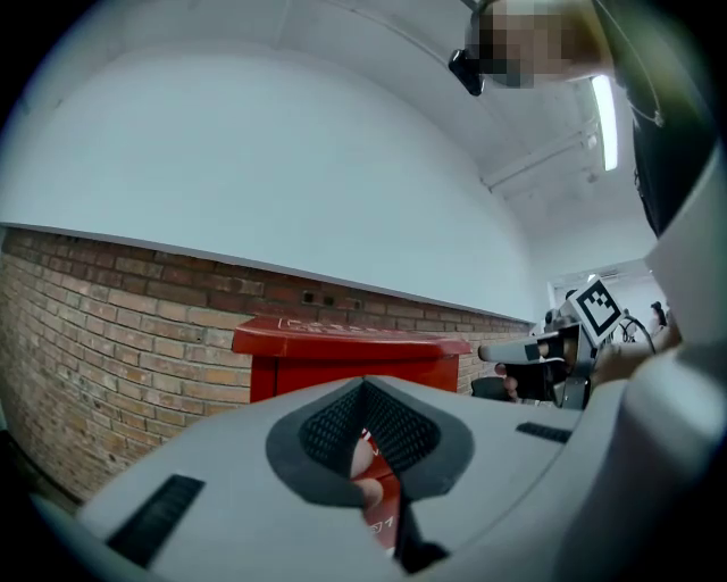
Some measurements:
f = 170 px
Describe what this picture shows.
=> A wide-angle view over a pale gripper with dark textured fingers shows a red object in front of a wall that is brick below and white above, with a person and another device with a black-and-white square marker on the right.
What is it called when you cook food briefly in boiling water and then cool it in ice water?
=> Blanching
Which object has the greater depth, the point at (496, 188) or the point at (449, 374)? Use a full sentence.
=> In terms of distance to the camera, between the point at (496, 188) and the point at (449, 374) the larger belongs to the point at (496, 188).
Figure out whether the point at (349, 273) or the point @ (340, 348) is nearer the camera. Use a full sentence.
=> Looking at the point @ (340, 348) and the point at (349, 273), the camera sits closer to the point @ (340, 348).
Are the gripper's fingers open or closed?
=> The gripper's fingers look closed, with their tips together or nearly so.
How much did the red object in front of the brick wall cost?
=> I can't tell its price from the photo.
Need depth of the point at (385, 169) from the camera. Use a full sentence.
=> The distance between the camera and the point at (385, 169) comes out to 0.704 metres.
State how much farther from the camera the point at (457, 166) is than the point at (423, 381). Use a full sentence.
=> Seen from the camera, the point at (457, 166) lies further off than the point at (423, 381) by about 0.919 metres.
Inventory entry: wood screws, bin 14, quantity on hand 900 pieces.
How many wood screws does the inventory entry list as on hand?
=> The entry lists 900 pieces.
